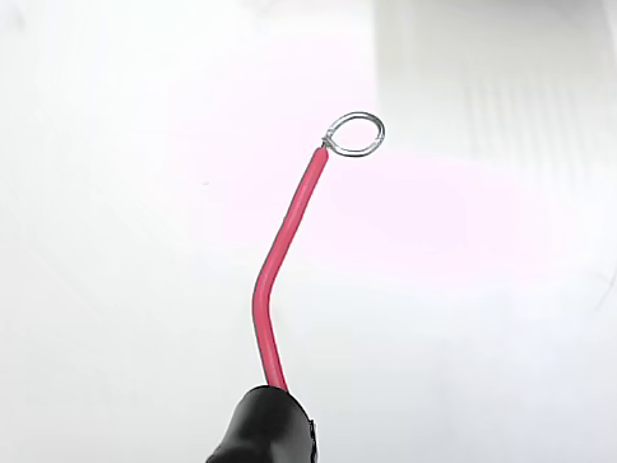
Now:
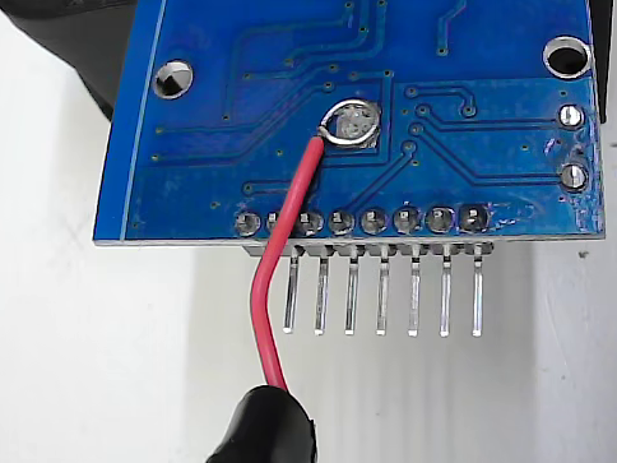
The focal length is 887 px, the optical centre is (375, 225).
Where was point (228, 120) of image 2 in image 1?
out of view
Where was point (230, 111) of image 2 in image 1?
out of view
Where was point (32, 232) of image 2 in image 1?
[230, 15]
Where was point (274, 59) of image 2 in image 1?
out of view
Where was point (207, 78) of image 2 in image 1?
out of view
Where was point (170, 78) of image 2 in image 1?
out of view
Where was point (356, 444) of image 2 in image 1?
[515, 131]
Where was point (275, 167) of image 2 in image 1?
out of view
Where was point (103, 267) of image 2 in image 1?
[301, 34]
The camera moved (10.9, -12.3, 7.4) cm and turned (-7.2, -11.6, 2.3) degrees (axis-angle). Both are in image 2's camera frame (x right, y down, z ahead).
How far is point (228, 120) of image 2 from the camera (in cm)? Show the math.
Match in image 1: out of view, so can't triangulate
Depth ≈ 15.3 cm
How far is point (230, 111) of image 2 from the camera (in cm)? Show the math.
Match in image 1: out of view, so can't triangulate
Depth ≈ 15.4 cm
